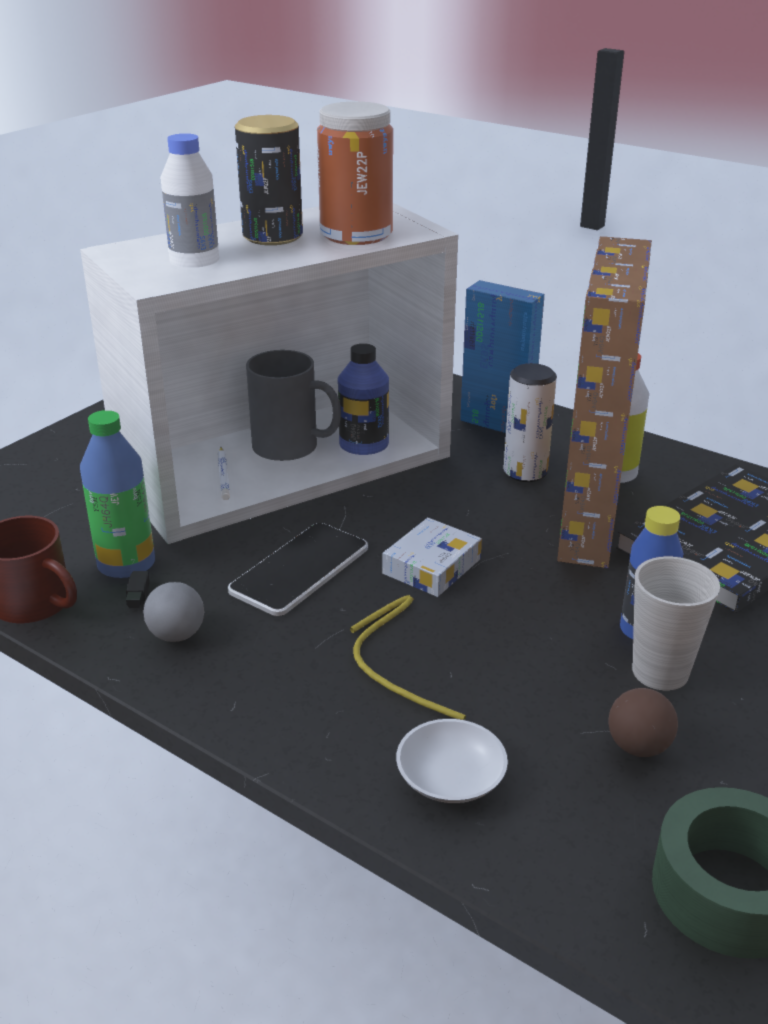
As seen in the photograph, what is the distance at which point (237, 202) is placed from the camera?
460.2cm

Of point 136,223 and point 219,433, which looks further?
point 136,223

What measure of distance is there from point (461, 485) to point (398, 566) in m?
0.206

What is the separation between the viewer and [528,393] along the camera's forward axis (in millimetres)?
1223

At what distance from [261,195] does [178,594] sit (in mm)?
428

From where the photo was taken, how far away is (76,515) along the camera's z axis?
122.7 centimetres

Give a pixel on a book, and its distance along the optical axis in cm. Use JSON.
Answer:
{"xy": [723, 533], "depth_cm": 115.9}

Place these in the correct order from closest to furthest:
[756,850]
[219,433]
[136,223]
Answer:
[756,850]
[219,433]
[136,223]

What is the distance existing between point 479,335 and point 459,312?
2.283m

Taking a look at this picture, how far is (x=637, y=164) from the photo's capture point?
511.5 cm

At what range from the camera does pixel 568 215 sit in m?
4.456

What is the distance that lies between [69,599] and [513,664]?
0.428 m

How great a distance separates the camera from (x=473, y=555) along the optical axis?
1.137 meters

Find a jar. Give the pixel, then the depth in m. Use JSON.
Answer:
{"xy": [355, 172], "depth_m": 1.113}

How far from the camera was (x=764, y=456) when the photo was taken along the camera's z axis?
2.773 metres

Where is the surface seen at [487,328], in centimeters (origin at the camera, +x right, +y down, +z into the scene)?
(12.8, -22.6, 133.2)

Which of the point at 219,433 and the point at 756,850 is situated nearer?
the point at 756,850

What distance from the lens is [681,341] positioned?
11.098ft

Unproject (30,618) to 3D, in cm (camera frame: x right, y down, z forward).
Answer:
(-34.7, 10.4, 106.1)
